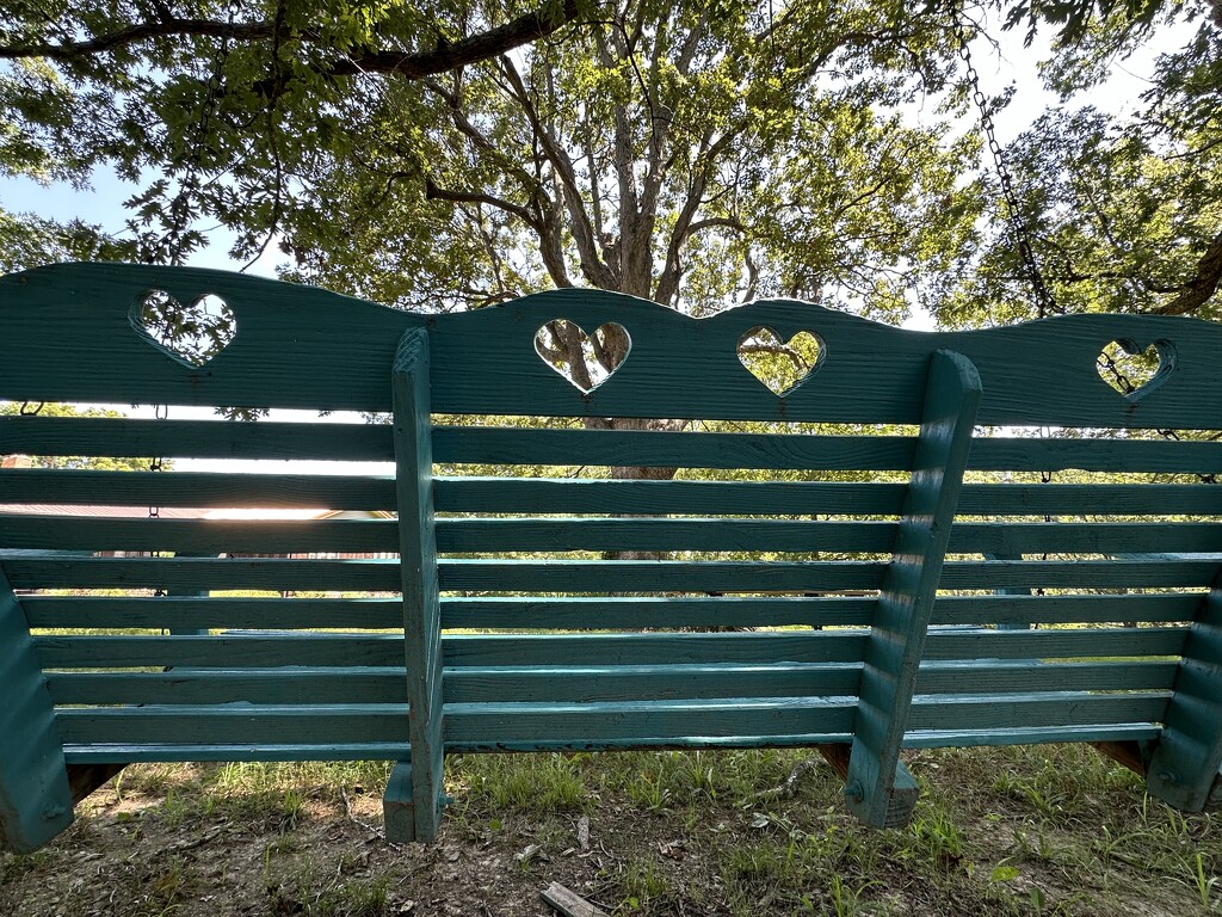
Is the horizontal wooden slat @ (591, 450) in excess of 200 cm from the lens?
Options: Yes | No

No

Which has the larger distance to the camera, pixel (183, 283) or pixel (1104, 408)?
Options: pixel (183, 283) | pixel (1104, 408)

pixel (1104, 408)

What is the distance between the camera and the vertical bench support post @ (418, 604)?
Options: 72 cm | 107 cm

72 cm

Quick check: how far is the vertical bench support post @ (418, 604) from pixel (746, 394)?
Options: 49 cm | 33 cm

49 cm

